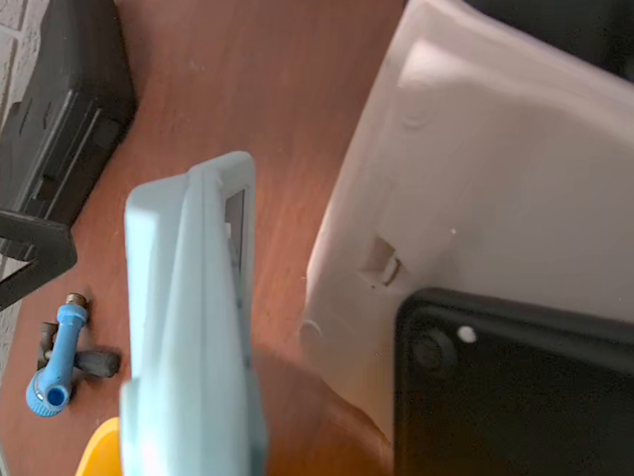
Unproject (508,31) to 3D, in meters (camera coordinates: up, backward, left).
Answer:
(0.043, -0.129, -0.040)

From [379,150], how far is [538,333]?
2.43 inches

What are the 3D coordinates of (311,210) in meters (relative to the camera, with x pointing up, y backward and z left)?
(0.012, -0.249, 0.005)

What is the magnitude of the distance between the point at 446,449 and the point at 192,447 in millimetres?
91

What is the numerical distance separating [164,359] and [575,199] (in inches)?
3.66

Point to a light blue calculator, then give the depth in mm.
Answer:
(190, 347), 63 mm

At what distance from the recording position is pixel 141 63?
42.9cm

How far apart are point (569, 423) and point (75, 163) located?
42.1cm

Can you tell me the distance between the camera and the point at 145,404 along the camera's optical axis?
0.06 meters

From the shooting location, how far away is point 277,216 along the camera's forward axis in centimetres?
26.5

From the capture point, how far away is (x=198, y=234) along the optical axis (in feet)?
0.26

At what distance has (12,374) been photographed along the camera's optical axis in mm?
542

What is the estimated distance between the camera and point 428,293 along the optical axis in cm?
13.7

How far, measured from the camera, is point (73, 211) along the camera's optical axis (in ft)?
1.51

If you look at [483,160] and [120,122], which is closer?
[483,160]

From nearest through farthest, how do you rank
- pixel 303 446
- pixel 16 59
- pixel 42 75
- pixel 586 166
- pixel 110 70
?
pixel 586 166
pixel 303 446
pixel 110 70
pixel 42 75
pixel 16 59

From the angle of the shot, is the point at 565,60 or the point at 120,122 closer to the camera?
the point at 565,60

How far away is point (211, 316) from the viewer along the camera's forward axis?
2.66 inches
